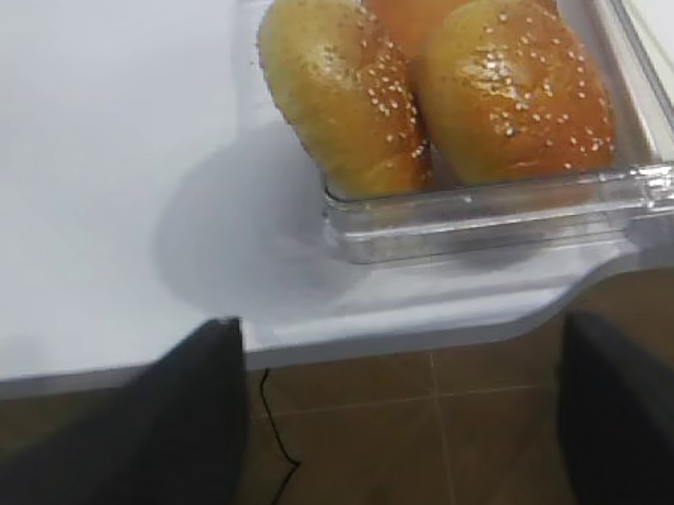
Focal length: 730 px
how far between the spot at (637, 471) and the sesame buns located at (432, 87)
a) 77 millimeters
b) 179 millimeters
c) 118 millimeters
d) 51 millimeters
b
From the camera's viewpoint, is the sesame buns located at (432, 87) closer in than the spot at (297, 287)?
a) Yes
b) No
a
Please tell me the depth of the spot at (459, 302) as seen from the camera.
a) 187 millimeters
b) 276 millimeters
b
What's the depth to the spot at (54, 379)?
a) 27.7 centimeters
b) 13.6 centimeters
a
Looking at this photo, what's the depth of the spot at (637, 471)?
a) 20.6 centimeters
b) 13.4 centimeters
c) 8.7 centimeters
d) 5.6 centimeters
c
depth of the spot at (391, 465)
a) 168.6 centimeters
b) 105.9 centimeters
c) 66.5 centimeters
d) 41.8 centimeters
b
